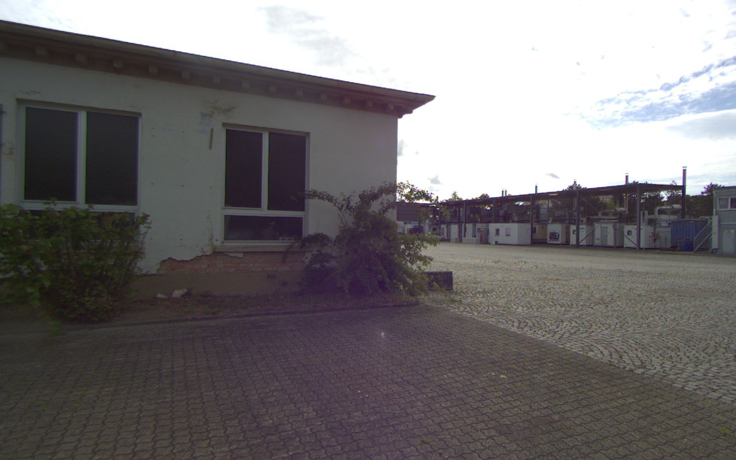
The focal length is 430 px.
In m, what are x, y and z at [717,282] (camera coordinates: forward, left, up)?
(12.03, -10.18, -1.46)

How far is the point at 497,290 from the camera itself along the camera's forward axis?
979 centimetres

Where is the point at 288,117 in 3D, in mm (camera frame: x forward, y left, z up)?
(8664, 1577, 2161)

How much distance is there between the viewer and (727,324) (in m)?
6.62

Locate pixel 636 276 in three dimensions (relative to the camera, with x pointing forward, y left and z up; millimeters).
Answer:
(13389, -8618, -1451)

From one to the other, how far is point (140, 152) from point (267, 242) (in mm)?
2622

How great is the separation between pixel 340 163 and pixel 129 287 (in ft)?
14.4

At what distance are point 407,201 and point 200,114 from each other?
13.4 ft

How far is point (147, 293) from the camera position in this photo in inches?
301

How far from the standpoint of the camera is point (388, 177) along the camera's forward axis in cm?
952

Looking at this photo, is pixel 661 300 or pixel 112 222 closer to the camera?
pixel 112 222

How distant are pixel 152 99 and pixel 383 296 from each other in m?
5.26

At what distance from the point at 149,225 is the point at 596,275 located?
44.0 feet

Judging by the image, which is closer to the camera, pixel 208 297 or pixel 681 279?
pixel 208 297

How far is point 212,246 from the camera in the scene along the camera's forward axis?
26.4 feet

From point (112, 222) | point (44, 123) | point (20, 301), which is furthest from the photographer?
point (44, 123)

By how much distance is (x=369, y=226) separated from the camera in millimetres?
8067

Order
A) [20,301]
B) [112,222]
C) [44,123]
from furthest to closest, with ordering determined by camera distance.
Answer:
[44,123]
[112,222]
[20,301]

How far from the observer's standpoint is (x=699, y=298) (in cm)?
888

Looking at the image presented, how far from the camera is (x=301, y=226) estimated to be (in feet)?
29.3

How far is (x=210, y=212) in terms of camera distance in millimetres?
8067

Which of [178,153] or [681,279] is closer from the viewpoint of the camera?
[178,153]

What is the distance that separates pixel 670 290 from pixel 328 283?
8386mm
